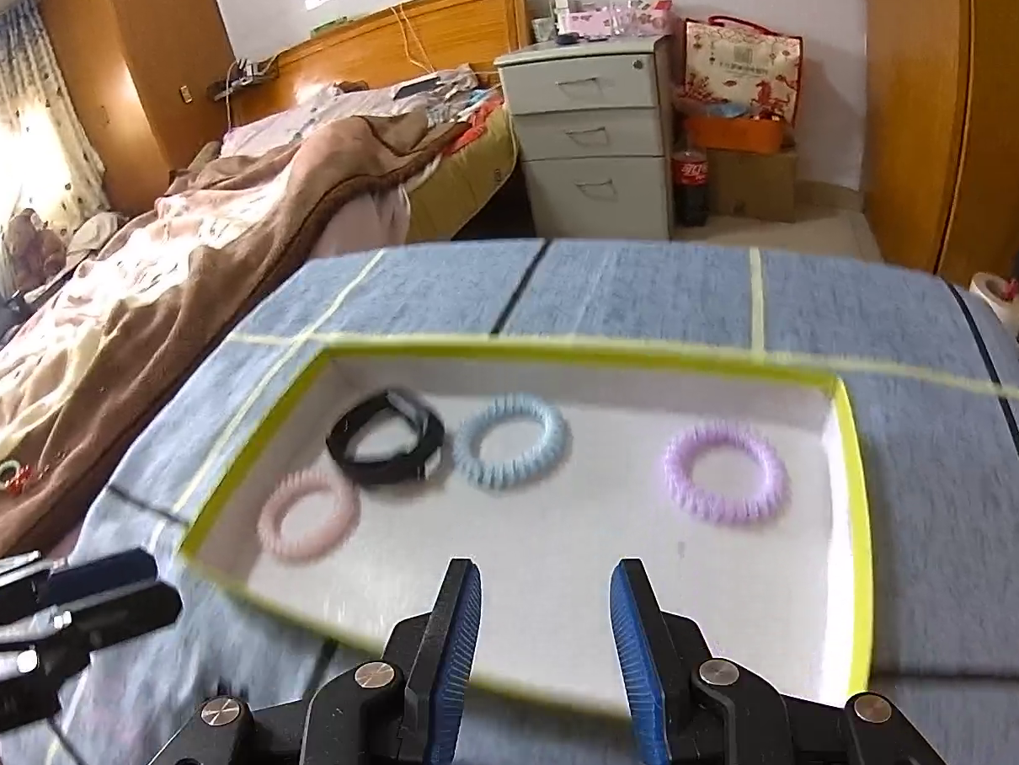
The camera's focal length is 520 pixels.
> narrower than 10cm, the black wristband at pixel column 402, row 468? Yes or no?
yes
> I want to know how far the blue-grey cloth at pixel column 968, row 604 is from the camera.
I'd estimate 14.9cm.
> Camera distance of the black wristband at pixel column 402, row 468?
Somewhere near 23.2cm.
